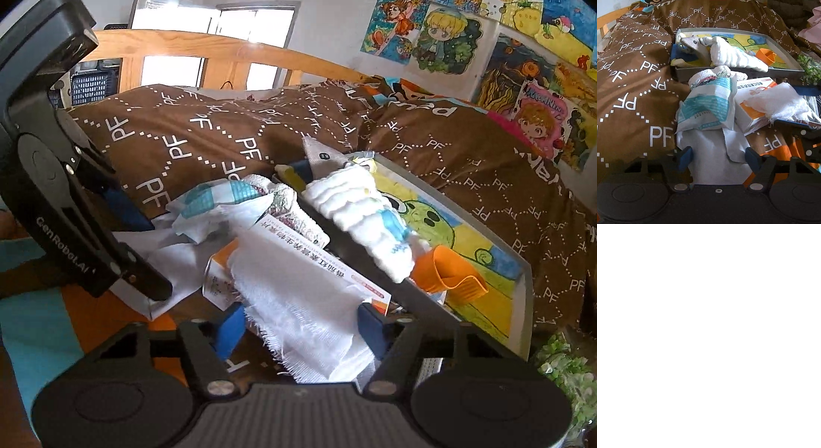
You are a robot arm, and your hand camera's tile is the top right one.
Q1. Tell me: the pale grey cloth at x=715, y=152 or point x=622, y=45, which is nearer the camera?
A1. pale grey cloth at x=715, y=152

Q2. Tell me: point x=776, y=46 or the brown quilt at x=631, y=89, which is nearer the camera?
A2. brown quilt at x=631, y=89

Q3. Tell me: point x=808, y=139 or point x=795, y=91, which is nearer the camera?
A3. point x=808, y=139

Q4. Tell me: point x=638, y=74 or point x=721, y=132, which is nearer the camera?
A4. point x=721, y=132

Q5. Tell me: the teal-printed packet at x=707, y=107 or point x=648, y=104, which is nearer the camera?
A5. teal-printed packet at x=707, y=107

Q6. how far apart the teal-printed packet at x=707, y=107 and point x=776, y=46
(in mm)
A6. 434

